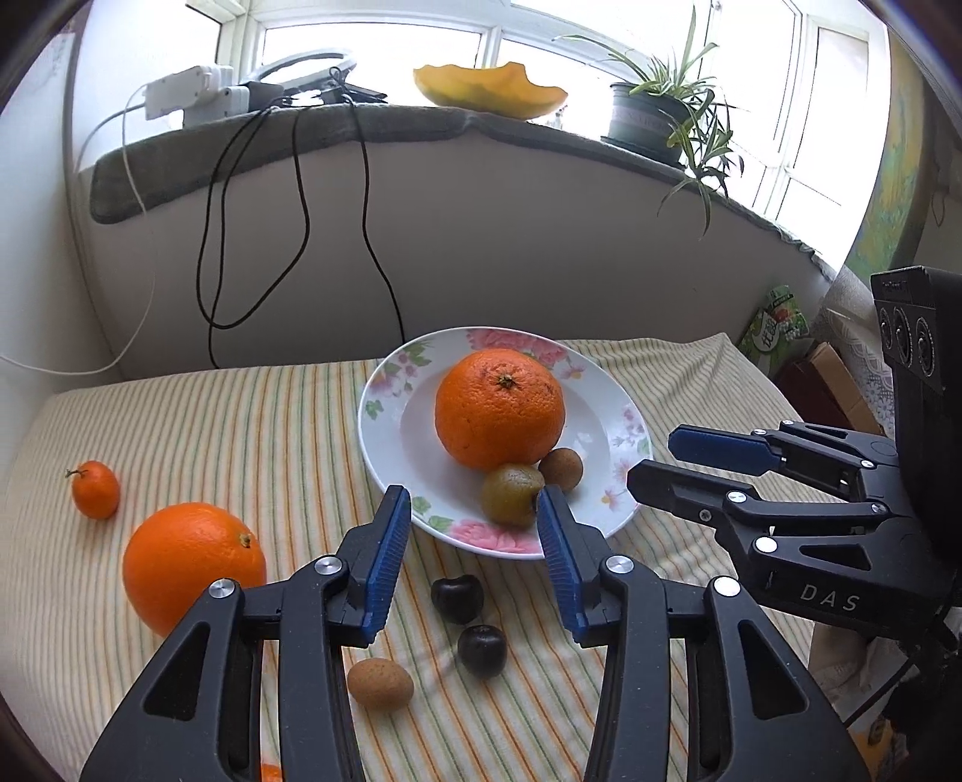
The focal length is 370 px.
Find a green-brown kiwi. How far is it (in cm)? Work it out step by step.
Position in the image: (511, 497)
Edges: (500, 527), (519, 464)
Size in the image = sqrt((519 - 500)**2 + (527 - 464)**2) = 66 px
True size ~ 3.2 cm
Distance = focal length * true size / size in the image = 370 * 3.2 / 66 = 17.9 cm
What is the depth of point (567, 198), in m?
0.384
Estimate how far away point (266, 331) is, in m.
0.380
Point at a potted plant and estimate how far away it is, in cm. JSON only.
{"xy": [649, 115], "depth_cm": 36.4}
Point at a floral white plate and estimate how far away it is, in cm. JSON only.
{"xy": [390, 434], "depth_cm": 20.4}
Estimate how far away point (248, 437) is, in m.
0.207
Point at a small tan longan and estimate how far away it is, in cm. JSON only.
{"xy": [560, 468], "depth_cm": 19.9}
